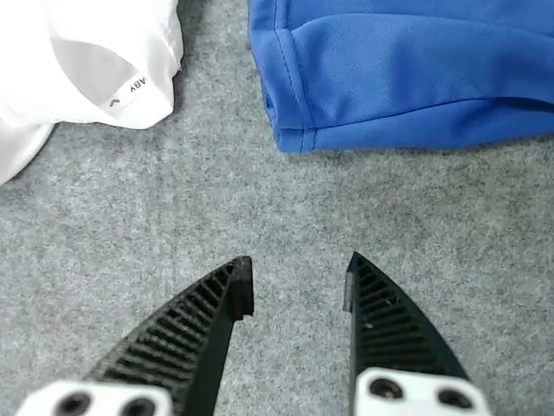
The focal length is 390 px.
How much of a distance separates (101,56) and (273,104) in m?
0.085

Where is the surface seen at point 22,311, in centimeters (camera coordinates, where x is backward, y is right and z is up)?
(-21.2, -13.2, -5.8)

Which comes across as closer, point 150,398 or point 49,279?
point 150,398

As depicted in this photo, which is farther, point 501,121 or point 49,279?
point 49,279

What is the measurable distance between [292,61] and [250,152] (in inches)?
1.90

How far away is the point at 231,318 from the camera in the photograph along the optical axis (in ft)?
0.380

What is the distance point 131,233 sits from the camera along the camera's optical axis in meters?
0.204

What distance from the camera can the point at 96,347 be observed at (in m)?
0.207

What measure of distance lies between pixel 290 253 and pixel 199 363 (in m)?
0.113

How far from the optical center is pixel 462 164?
7.30 inches

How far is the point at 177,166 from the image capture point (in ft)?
0.659

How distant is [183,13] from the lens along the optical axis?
0.200m

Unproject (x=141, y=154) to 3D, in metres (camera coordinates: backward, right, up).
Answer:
(-0.203, -0.065, 0.026)

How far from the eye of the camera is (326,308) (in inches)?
7.60

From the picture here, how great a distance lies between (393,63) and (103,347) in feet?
0.653

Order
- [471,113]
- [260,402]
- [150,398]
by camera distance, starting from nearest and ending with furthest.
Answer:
[150,398] → [471,113] → [260,402]

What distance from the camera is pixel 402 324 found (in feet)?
0.308

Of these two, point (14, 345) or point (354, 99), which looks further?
point (14, 345)

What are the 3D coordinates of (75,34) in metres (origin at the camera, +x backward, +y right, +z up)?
(-0.173, -0.084, 0.075)

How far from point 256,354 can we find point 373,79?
0.466 ft

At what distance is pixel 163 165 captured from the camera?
0.202 meters

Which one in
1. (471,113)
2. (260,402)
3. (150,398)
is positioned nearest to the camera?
(150,398)
